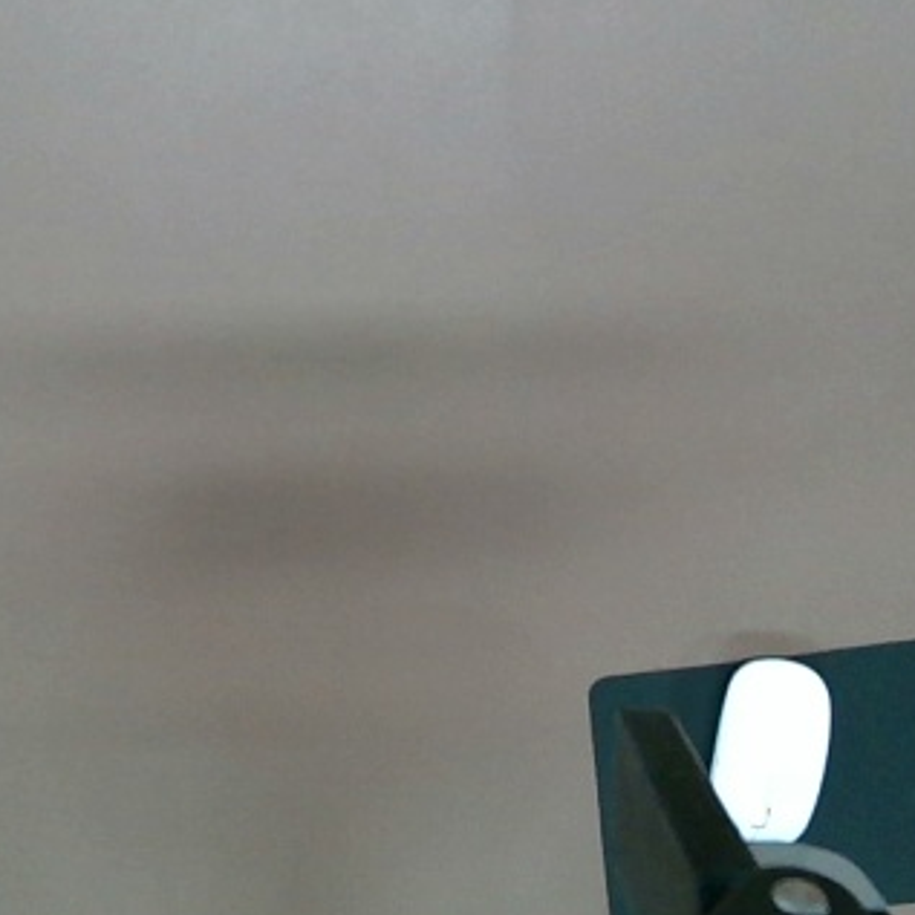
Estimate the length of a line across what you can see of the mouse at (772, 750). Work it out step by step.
True size ≈ 5.8 cm
Edges: (718, 740), (823, 761)
Size in the image = sqrt((823 - 718)^2 + (761 - 740)^2) = 107 px
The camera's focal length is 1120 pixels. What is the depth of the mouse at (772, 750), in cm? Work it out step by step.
Depth = focal length * true size / size in the image = 1120 * 5.8 / 107 = 60.7 cm
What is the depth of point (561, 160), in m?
0.557
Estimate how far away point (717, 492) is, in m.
0.590
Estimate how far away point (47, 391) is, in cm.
58.2
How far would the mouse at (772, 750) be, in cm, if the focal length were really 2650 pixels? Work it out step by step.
Depth = focal length * true size / size in the image = 2650 * 5.8 / 107 = 143.6 cm
